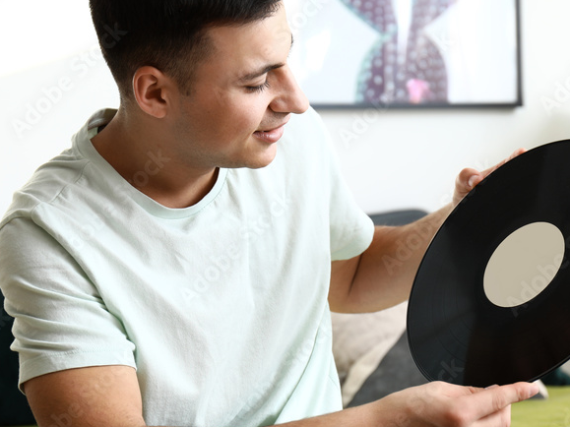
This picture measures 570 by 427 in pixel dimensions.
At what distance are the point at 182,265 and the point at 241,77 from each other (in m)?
0.23

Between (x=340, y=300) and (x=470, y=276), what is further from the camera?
(x=340, y=300)

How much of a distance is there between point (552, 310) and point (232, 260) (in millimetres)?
422

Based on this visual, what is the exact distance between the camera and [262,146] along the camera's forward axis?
1.17 metres

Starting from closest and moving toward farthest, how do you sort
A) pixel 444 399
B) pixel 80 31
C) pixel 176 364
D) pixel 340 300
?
1. pixel 444 399
2. pixel 176 364
3. pixel 340 300
4. pixel 80 31

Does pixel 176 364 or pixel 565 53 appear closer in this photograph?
pixel 176 364

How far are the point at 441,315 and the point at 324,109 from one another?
2.01m

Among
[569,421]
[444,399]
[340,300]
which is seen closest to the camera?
[444,399]

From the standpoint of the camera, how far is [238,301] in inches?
47.0

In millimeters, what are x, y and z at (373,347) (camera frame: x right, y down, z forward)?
(213, 323, 2315)

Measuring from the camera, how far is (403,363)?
2.28 metres

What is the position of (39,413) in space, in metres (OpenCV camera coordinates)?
(-0.26, 0.21, 1.02)

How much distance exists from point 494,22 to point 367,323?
1203 mm

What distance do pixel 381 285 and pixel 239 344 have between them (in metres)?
0.30

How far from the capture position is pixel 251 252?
1236 millimetres

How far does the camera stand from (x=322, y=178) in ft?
4.42

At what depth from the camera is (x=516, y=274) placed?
1.00m

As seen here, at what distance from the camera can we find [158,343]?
1127mm

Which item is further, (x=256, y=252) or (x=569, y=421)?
(x=569, y=421)

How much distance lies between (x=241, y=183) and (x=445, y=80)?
1870 millimetres

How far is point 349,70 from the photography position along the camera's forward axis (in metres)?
2.96

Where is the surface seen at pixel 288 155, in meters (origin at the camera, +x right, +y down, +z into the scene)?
(0.01, -0.08, 1.33)

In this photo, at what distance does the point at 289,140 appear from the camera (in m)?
1.35
